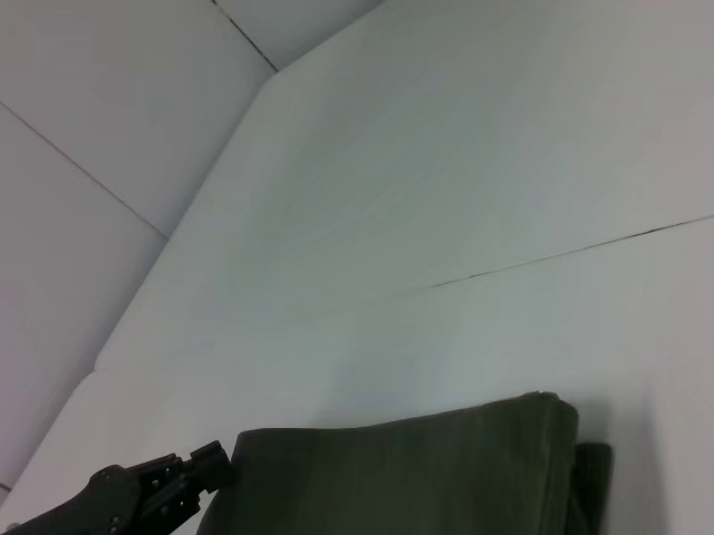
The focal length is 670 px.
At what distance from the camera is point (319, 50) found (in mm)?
1054

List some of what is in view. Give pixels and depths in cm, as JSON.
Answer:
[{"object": "shirt", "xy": [423, 474], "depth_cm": 32.9}]

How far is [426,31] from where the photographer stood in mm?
797

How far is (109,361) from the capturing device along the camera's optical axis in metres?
0.82

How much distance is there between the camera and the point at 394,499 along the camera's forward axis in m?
0.33

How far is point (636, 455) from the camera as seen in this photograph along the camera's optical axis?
29.4 cm

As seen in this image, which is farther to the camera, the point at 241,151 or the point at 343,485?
the point at 241,151

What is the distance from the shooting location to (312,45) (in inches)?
42.62

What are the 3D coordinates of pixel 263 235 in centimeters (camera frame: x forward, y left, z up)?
(73.9, 10.9, 3.8)

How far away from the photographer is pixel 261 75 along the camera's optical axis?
3.750 ft

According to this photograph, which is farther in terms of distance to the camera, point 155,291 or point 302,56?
point 302,56

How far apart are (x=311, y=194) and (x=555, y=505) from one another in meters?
0.49

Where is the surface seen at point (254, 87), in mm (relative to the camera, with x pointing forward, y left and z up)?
(1134, 181, 306)

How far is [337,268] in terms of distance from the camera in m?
0.58

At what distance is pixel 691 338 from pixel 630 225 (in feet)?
0.30

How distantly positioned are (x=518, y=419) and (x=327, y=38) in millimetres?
875

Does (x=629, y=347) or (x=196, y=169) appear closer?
(x=629, y=347)

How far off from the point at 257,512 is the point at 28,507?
0.45 m
